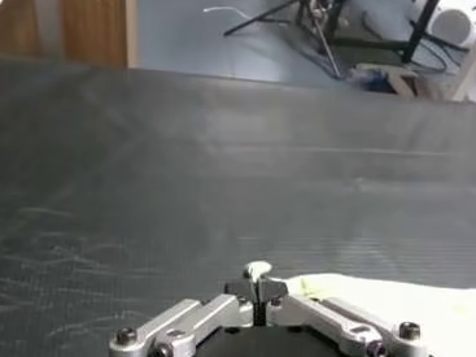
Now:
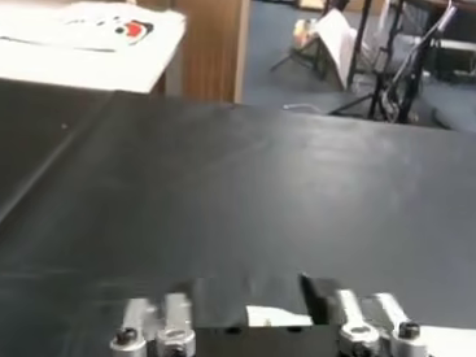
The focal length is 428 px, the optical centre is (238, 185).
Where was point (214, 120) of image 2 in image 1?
[57, 99]
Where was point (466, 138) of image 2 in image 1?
[421, 108]
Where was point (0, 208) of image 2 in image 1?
out of view
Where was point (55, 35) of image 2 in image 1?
out of view
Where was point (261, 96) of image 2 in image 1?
out of view
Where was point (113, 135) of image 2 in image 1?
out of view
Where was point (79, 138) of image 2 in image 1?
out of view
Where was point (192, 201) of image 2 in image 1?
out of view
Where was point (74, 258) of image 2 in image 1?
out of view
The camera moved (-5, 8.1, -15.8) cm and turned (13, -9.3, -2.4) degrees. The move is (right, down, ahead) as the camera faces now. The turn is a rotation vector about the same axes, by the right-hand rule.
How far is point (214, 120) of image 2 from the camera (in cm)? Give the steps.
Same point in image 1: (57, 99)
Lens distortion: small
With the camera's turn undone = (57, 99) rotated by (-13, 9.3, 2.4) degrees = (139, 194)
Disparity in x = 139 - 214 = -75 px
Pixels from centre = 139 - 238 = -99 px
Depth = (focal length * move right - pixels from centre * move ahead) / disparity = (428 * (-5) - (-99) * (-15.8)) / (-75) = (-2140 - 1564.2) / (-75) = -3704.2 / (-75) = 49.4 cm
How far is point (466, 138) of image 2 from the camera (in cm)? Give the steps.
Same point in image 1: (421, 108)
Lens distortion: small
With the camera's turn undone = (421, 108) rotated by (-13, 9.3, 2.4) degrees = (508, 214)
Disparity in y = 214 - 138 = 76 px
Pixels from centre = 214 - 185 = 29 px
Depth = (focal length * move down - pixels from centre * move ahead) / disparity = (428 * 8.1 - 29 * (-15.8)) / 76 = (3466.8 - (-458.2)) / 76 = 3925 / 76 = 51.6 cm
